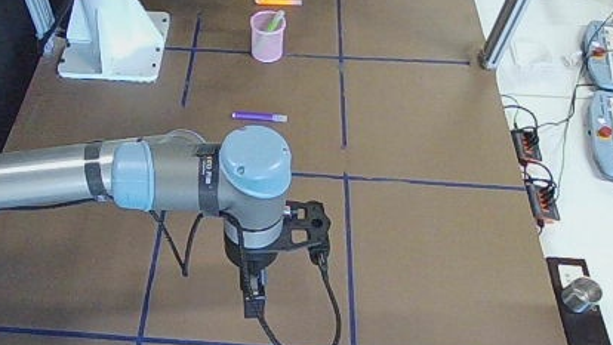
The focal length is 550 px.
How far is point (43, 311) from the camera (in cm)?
105.6
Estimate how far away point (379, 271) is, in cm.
110.4
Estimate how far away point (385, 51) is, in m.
1.480
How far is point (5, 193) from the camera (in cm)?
71.9
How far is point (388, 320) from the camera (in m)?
1.045
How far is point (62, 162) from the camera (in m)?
0.713
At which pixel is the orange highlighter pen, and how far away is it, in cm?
(261, 0), 160.4 cm
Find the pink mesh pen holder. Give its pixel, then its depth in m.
(267, 34), 1.382 m
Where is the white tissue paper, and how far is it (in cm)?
(523, 51), 162.3 cm
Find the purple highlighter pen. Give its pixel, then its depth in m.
(274, 117), 1.335 m
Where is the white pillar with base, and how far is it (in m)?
(111, 36), 1.383 m
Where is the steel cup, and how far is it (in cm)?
(579, 293), 108.4 cm
